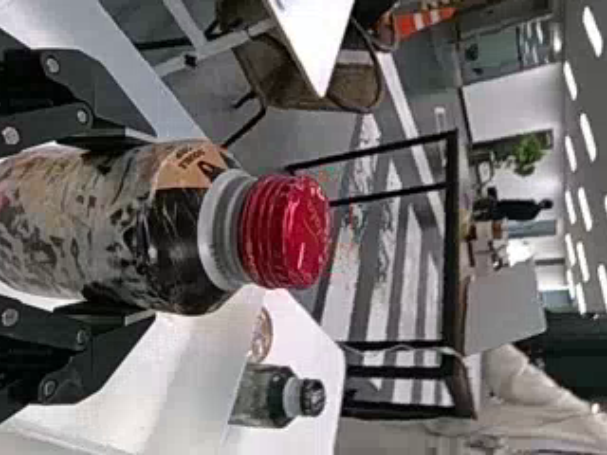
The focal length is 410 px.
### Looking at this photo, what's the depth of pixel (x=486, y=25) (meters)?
8.71

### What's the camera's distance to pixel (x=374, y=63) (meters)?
1.59

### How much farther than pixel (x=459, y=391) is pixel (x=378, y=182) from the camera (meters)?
2.66

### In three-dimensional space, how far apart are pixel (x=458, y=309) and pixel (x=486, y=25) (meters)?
9.47

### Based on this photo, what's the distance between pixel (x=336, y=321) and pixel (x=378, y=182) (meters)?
1.62

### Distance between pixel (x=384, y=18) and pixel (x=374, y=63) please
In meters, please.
0.44

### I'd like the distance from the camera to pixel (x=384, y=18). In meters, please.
1.88

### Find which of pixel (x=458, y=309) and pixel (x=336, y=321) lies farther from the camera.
pixel (x=336, y=321)

